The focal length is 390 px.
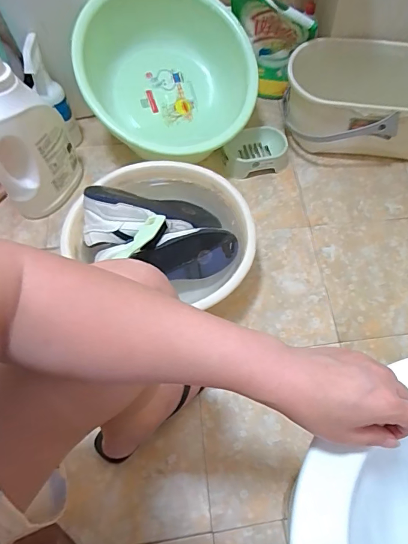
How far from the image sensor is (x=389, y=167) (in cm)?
95.4

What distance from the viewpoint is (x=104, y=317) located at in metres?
0.27

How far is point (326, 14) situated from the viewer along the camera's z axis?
3.151 feet

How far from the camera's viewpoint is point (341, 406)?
0.27 m

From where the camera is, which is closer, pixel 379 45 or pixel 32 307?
pixel 32 307

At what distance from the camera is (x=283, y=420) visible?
69.4 cm

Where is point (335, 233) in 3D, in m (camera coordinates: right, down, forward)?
(0.307, -0.086, 0.884)

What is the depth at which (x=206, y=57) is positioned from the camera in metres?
0.96

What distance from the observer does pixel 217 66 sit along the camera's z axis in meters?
0.97

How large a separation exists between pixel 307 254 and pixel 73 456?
1.991 feet

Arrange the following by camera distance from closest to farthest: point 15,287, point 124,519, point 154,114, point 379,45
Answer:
point 15,287 < point 124,519 < point 379,45 < point 154,114

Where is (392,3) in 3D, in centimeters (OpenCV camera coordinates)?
(42.5, -59.8, 87.9)

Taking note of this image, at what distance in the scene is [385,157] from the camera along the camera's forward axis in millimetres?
951

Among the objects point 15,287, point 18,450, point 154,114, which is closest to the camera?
point 15,287

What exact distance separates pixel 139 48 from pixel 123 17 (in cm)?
6.5

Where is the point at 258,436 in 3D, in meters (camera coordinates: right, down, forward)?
(0.101, 0.300, 0.683)

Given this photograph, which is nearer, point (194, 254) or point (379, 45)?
point (194, 254)

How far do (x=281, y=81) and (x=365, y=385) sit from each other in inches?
38.55

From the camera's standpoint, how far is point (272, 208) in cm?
93.3

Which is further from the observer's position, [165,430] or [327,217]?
[327,217]

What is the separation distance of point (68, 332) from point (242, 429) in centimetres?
51.4

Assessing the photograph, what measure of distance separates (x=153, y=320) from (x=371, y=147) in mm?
864

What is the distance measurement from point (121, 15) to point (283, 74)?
0.40 metres
